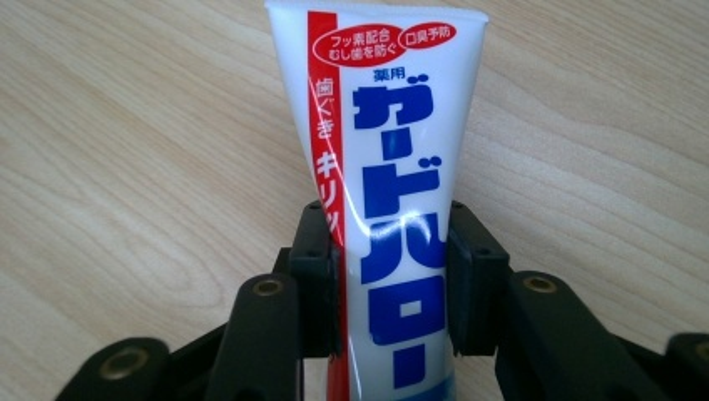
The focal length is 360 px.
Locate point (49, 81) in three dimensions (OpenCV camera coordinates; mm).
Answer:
(-127, -50, 151)

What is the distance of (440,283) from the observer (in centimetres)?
8.1

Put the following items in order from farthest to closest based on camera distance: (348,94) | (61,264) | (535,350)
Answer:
(61,264) → (348,94) → (535,350)

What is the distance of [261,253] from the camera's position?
0.136 meters

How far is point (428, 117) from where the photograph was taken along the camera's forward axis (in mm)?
77

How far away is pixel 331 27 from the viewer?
0.075 metres

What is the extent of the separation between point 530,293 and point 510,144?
8.3 centimetres

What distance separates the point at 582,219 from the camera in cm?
13.0

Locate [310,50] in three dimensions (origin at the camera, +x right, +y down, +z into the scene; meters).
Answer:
(-0.009, -0.031, 0.075)

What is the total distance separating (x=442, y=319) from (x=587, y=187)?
0.088 meters

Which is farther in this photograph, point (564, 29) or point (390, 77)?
point (564, 29)

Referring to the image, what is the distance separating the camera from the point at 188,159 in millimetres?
142

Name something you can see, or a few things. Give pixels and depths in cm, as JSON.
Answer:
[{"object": "white toothpaste tube", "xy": [385, 167], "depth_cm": 7.8}]

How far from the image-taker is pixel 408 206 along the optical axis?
0.258 ft

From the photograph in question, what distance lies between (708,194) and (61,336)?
0.794ft

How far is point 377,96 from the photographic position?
3.00 inches

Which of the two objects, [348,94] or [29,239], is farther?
[29,239]

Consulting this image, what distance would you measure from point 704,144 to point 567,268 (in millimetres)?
68
